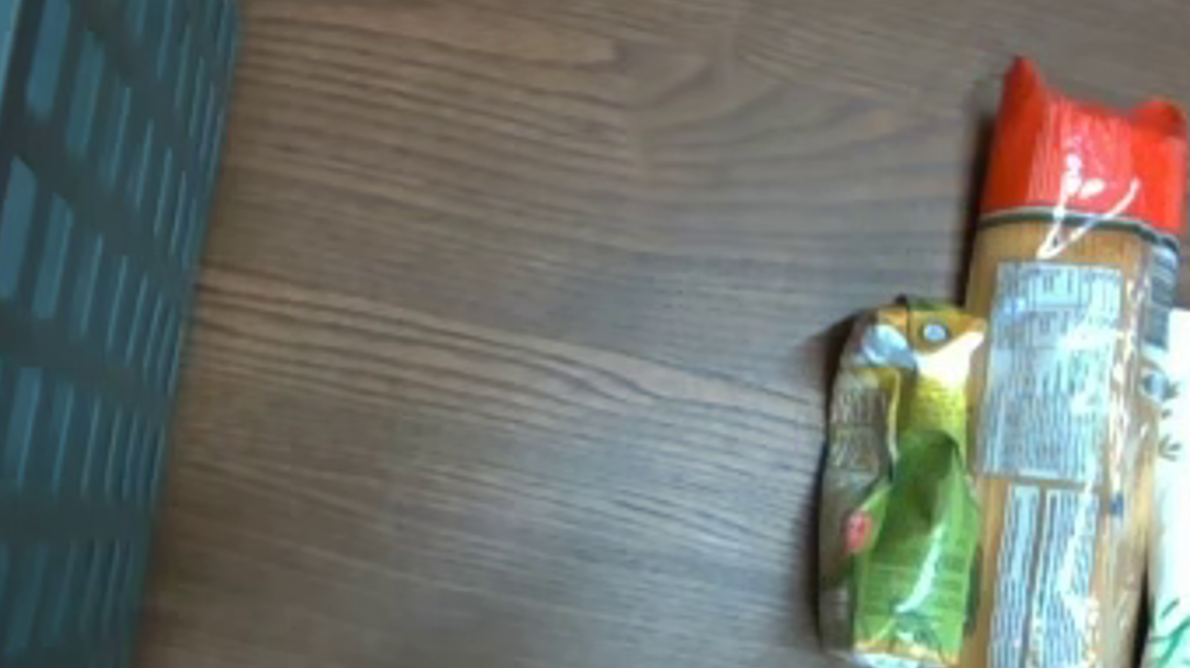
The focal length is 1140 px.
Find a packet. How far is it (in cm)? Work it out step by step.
Location: (901, 512)
Edges: (824, 488), (971, 490)
Span in pixels = √((971 − 824)² + (490 − 488)²) = 147 px
Actual span ≈ 5.4 cm
Depth = focal length × actual span ÷ span in pixels = 1140 × 5.4 ÷ 147 = 41.9 cm
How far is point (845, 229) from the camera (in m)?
0.454
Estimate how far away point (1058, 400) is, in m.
0.414
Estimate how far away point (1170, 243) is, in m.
0.431
